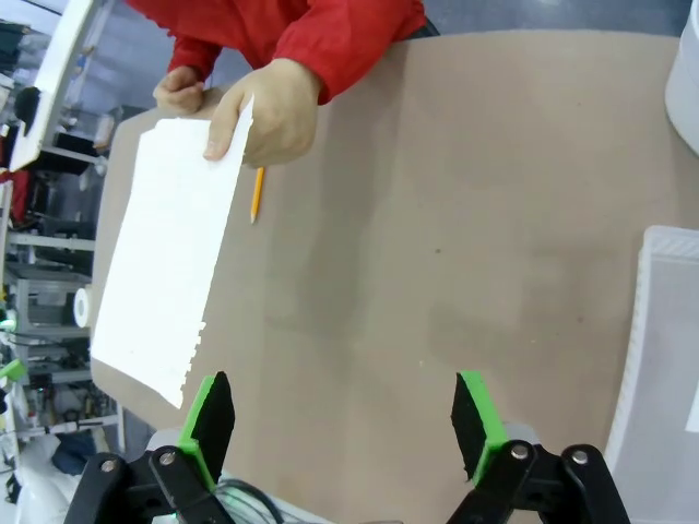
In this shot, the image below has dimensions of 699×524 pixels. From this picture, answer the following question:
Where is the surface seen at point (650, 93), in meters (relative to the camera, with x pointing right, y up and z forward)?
(0.297, 0.177, 0.282)

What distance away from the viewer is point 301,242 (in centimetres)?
47.2

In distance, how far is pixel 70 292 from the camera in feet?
7.26

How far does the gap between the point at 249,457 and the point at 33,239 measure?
6.804ft

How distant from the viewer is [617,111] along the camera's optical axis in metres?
0.30

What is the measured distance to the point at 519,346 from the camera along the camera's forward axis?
13.57 inches

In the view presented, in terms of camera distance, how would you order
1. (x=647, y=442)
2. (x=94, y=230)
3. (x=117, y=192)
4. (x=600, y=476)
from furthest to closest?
(x=94, y=230)
(x=117, y=192)
(x=647, y=442)
(x=600, y=476)

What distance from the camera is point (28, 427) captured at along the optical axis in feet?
6.03

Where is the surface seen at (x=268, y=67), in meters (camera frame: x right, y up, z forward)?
(-0.068, 0.169, 0.293)

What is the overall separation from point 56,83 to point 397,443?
5.839 feet

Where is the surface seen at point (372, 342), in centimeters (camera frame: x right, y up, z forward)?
(2.4, -7.5, 41.9)

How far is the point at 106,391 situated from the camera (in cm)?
71.2

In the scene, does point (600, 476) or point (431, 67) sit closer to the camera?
point (600, 476)

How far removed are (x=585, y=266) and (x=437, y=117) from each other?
0.709ft

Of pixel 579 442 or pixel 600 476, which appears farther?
pixel 579 442

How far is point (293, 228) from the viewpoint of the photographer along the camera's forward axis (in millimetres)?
481

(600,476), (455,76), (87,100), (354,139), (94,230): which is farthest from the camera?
(87,100)

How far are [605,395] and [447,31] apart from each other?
1.45 metres

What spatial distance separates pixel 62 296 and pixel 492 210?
9.104 feet

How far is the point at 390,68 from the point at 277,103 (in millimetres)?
209

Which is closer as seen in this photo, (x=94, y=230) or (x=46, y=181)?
(x=94, y=230)

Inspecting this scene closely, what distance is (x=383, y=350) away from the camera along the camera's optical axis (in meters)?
0.41

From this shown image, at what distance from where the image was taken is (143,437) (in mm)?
2023
